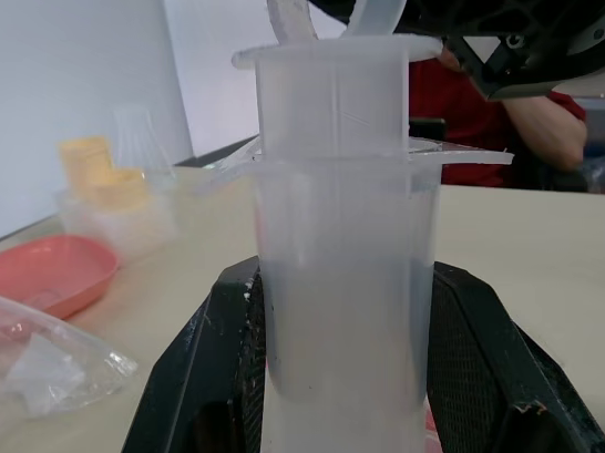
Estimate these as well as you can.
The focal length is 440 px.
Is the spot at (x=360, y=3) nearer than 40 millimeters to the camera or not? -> No.
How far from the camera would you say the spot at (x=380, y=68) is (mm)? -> About 73 millimeters.
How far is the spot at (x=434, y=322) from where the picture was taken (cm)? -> About 8.3 centimeters.
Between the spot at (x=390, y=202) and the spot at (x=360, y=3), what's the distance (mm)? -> About 33 millimeters.
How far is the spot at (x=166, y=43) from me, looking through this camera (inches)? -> About 33.4 inches.
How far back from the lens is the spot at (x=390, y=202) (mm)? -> About 76 millimeters.
